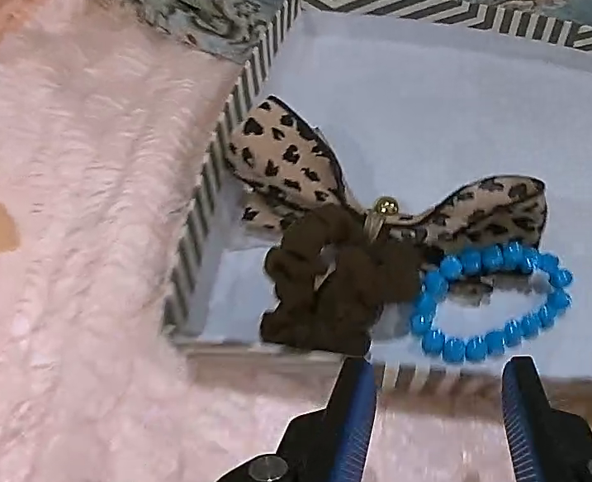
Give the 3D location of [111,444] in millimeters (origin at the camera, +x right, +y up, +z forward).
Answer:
(-76, -76, 178)

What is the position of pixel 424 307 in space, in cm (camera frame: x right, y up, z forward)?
(5.2, -2.7, 20.0)

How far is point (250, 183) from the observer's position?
0.224 metres

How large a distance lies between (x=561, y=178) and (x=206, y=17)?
0.259 metres

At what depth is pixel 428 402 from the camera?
185 mm

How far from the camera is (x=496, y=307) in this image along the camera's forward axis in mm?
205

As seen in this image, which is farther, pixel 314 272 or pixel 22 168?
pixel 22 168

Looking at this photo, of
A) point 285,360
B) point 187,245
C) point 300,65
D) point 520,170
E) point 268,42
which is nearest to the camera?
point 285,360

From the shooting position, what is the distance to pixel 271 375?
196 millimetres

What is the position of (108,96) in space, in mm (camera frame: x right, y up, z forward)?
(-127, 91, 309)

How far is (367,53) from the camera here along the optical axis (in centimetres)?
29.5

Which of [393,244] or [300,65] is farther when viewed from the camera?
[300,65]

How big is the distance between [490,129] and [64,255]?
0.238 meters

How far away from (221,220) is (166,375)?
7.2 cm

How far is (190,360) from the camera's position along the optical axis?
0.202 metres

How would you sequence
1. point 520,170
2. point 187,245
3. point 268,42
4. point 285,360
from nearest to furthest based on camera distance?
point 285,360
point 187,245
point 520,170
point 268,42

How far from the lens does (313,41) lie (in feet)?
0.988

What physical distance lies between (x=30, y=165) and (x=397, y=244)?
9.12 inches

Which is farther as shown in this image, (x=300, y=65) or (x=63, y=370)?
(x=300, y=65)

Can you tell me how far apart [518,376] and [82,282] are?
7.53 inches

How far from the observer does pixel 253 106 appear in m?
0.257

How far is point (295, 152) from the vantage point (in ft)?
0.703

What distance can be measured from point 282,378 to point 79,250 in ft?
0.415
